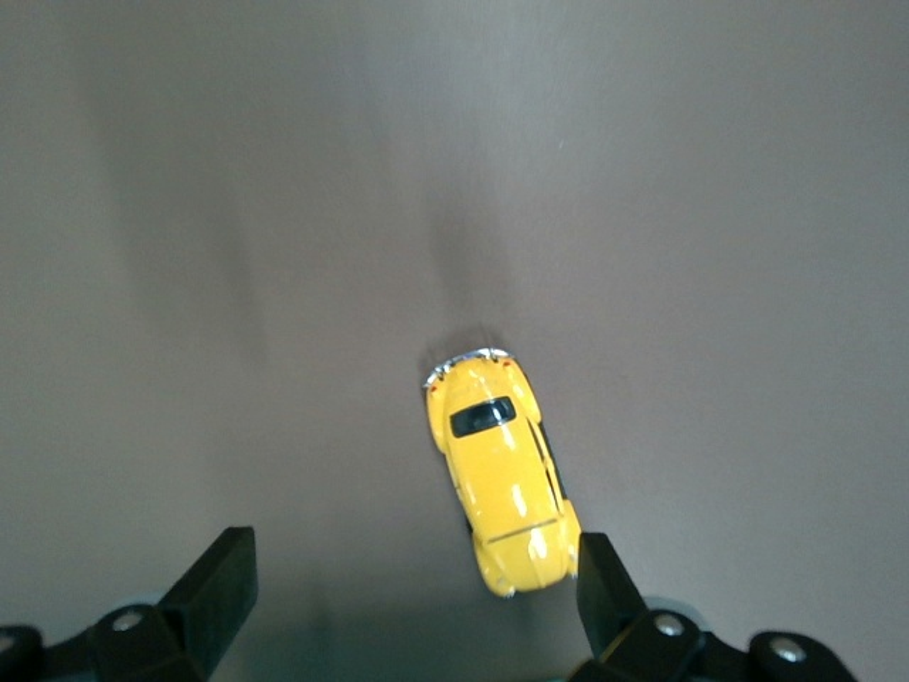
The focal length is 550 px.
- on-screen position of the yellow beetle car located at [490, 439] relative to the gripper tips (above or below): Above
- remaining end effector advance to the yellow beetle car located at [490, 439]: 2.0 in
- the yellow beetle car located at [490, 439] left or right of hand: Right
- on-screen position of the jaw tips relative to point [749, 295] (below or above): Below
